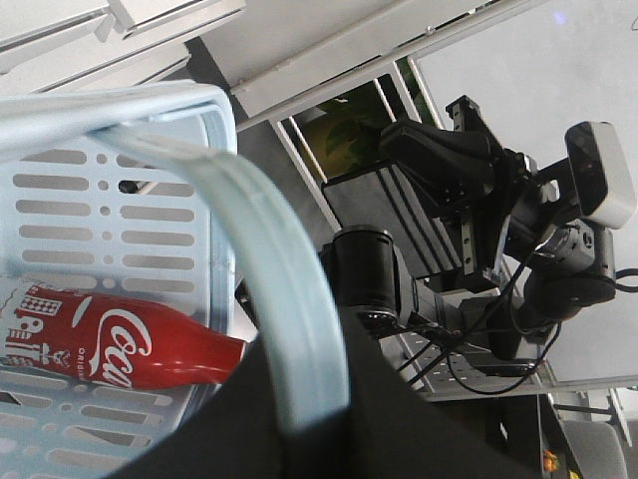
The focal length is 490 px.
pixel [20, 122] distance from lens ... 0.119 m
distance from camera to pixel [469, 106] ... 0.390 m
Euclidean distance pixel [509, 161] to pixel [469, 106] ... 0.062 m
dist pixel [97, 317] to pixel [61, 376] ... 0.056 m
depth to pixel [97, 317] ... 0.287 m
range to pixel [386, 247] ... 0.475 m
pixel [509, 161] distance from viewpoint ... 0.354 m
